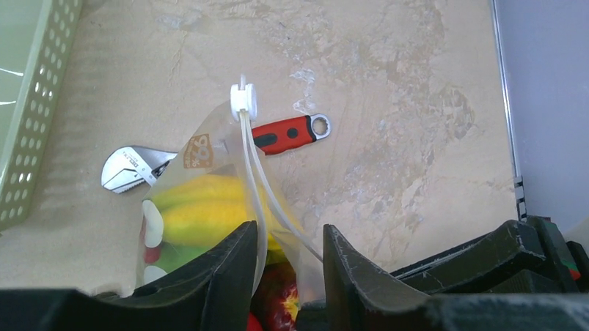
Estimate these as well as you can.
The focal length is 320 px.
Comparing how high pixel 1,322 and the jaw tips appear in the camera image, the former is lower.
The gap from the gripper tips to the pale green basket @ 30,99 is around 24 cm.
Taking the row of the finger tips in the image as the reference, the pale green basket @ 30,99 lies above it.
